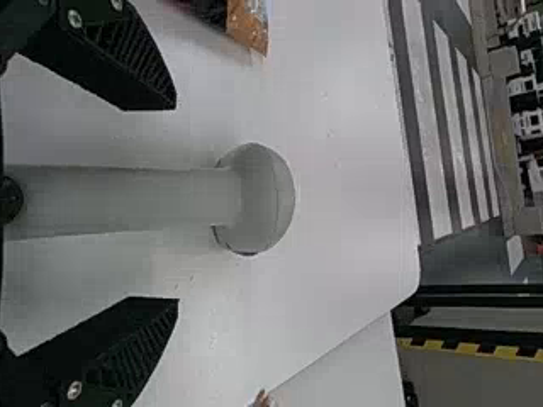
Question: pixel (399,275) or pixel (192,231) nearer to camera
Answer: pixel (192,231)

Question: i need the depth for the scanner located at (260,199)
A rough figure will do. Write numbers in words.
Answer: twenty-three centimetres

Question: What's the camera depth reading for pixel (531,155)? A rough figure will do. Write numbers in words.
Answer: seven hundred thirty-four centimetres

